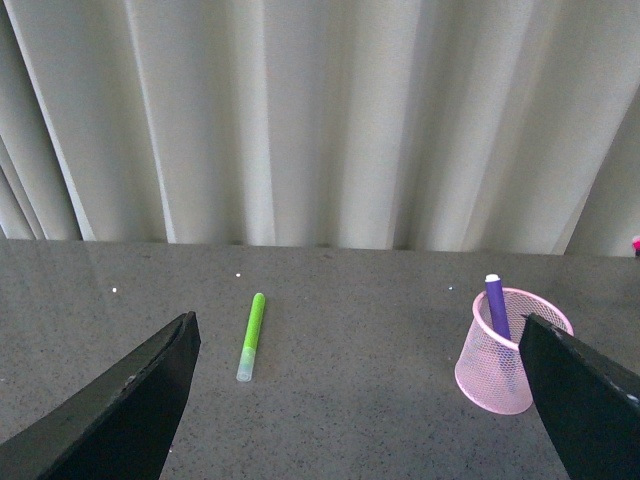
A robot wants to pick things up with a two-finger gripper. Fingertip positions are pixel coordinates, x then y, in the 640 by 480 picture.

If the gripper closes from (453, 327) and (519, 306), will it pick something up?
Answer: Yes

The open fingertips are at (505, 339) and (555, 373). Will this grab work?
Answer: No

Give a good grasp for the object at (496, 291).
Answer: [[472, 295], [528, 358]]

